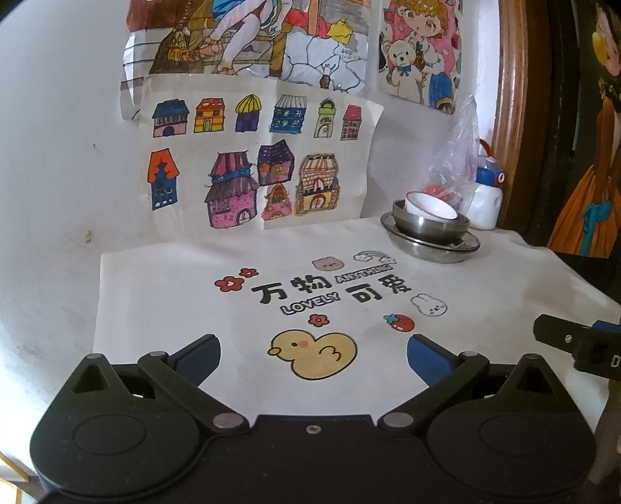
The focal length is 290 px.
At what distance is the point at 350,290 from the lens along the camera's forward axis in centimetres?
31.8

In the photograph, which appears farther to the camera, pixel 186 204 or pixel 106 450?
pixel 186 204

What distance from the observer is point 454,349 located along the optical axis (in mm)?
241

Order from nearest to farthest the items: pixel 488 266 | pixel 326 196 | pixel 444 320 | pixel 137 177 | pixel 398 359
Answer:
pixel 398 359, pixel 444 320, pixel 137 177, pixel 488 266, pixel 326 196

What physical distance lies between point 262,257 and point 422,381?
0.796 feet

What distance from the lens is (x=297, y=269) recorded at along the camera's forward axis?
0.350 meters

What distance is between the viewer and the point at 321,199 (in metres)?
0.476

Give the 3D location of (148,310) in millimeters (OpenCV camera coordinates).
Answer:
(-163, 43, 252)

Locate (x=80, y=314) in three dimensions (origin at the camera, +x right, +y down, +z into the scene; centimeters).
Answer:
(-36.5, 7.3, 34.2)

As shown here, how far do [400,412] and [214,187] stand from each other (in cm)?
38.8

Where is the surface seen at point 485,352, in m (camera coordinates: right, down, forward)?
(0.166, 0.083, 0.236)

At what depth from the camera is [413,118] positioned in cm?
50.2

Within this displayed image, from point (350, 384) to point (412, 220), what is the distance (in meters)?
0.269

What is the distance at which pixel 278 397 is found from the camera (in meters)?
0.188

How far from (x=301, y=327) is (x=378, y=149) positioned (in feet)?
1.261

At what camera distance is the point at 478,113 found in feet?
1.879

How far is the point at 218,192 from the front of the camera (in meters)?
0.389

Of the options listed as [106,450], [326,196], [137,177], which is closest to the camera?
[106,450]

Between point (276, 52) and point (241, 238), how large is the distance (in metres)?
0.281

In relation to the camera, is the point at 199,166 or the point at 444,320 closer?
the point at 444,320

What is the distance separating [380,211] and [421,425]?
1.786ft

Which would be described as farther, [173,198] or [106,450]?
[173,198]

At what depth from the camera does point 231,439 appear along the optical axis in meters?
0.052
